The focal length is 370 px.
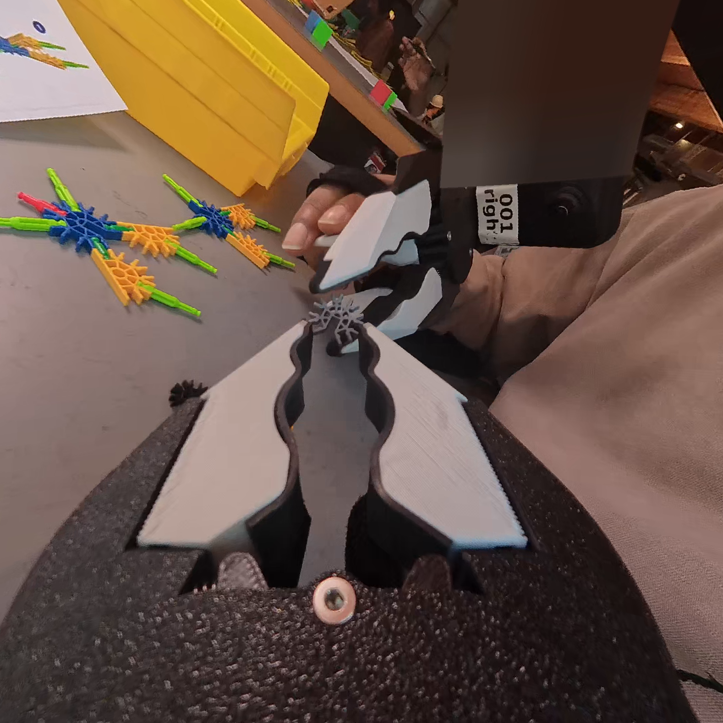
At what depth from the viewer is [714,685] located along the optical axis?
0.579ft

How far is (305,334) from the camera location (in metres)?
0.12

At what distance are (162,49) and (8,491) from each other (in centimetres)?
32.7

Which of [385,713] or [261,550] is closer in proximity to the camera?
[385,713]

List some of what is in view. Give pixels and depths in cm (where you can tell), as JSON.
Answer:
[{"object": "small grey snowflake-shaped connector", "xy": [336, 314], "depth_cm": 15.4}, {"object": "black connector", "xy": [186, 393]}, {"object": "grey table", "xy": [20, 402], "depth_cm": 13.7}]

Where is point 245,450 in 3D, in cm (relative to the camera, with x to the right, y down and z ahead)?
(-2.6, 2.0, 7.9)

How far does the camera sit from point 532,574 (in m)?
0.06

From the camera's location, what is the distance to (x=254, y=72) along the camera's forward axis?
0.28 meters

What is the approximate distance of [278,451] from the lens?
0.08 meters

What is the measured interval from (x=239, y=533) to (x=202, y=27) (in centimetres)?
35.4

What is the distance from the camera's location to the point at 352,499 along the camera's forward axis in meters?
0.22

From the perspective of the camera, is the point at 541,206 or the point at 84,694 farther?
the point at 541,206

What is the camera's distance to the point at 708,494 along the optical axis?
220 mm

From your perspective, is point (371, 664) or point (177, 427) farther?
point (177, 427)

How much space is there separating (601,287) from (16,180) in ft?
1.54

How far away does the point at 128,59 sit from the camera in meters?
0.29

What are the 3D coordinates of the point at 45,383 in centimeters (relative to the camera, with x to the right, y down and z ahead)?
(-13.4, 1.0, 14.7)

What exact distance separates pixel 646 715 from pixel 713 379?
11.00 inches
